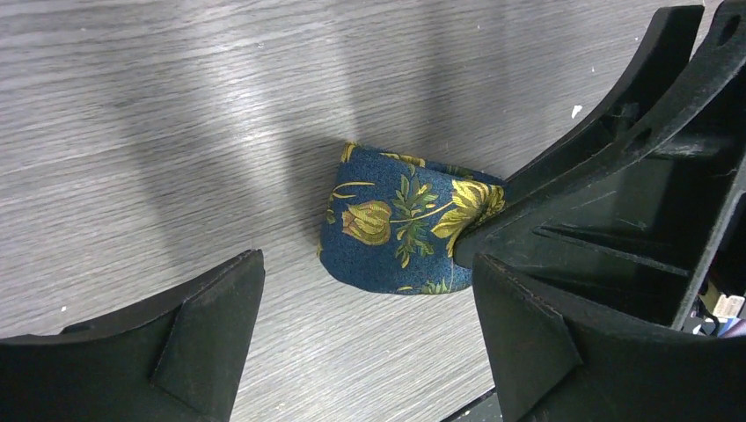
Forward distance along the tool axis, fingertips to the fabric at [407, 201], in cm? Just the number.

1.9

